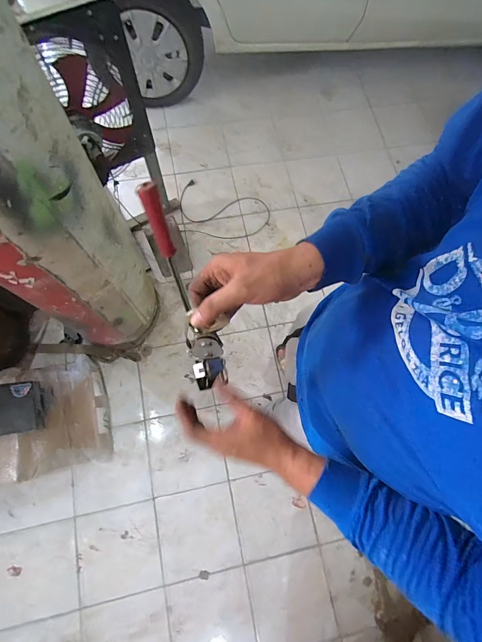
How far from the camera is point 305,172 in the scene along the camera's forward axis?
199.1 centimetres

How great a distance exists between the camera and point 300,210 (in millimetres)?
1768

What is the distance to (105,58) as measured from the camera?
0.992 metres

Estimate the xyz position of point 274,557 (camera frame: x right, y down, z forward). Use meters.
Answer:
(0.134, 0.940, 1.263)

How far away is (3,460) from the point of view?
113.8 centimetres

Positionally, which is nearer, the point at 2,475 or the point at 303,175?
the point at 2,475

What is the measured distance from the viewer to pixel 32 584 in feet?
4.120

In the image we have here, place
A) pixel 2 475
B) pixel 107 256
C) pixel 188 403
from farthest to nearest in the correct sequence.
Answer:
pixel 2 475, pixel 107 256, pixel 188 403

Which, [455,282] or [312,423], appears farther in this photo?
[312,423]

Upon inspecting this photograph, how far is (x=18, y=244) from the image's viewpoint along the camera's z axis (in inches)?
24.33

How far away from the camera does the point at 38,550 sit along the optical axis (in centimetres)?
129.1

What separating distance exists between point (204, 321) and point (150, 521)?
4.223 ft

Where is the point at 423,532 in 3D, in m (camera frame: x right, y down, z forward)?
(0.197, 0.228, 0.342)

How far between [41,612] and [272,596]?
89.9cm

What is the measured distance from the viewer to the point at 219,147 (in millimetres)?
1935

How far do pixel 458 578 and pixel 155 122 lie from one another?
7.971 feet

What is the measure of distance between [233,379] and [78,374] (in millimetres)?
669

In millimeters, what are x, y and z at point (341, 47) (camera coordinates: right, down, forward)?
(601, -1637, 1896)

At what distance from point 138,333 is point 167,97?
1.618 meters

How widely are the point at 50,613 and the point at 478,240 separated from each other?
180.1 centimetres

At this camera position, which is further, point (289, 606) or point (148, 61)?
point (148, 61)

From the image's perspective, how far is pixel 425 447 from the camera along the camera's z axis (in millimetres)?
263

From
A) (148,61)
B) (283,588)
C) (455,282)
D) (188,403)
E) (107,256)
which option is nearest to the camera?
(455,282)
